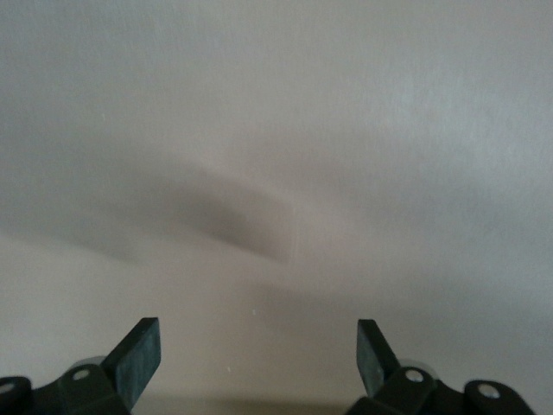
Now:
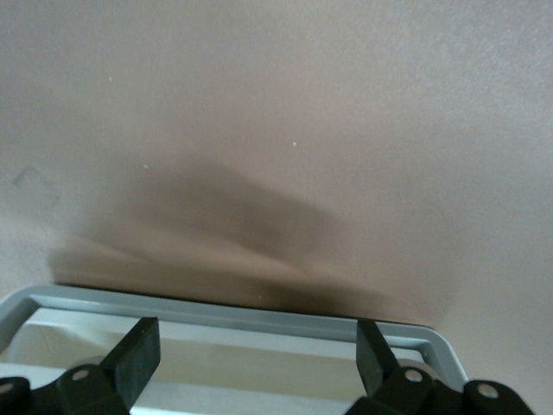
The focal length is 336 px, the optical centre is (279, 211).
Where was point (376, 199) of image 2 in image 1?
out of view
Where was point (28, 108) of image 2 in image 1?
out of view
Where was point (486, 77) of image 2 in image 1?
hidden
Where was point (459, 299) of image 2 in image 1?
out of view
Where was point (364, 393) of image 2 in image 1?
on the gripper
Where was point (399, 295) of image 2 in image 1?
out of view
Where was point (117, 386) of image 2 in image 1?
on the gripper
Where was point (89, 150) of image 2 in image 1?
out of view
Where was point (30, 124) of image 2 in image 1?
out of view
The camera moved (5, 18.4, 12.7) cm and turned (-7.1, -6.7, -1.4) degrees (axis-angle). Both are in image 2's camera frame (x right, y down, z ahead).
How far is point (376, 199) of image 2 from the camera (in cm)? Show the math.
In image 1: out of view, so can't triangulate
Depth: about 17.9 cm
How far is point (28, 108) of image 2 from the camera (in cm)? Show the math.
In image 1: out of view, so can't triangulate
Depth: about 17.1 cm
